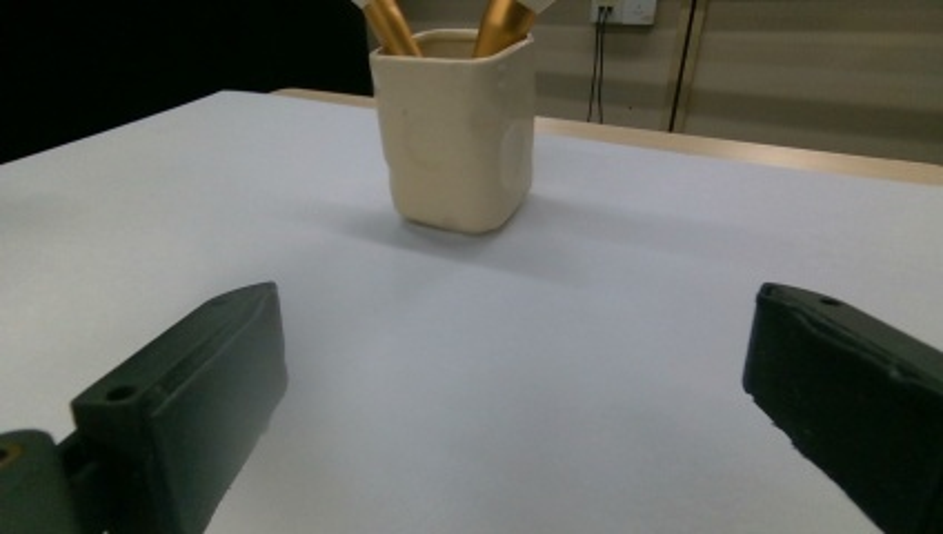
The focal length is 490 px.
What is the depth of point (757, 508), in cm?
16.1
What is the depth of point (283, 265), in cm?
29.6
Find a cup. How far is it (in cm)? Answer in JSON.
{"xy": [454, 125], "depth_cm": 26.5}
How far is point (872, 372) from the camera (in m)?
0.065
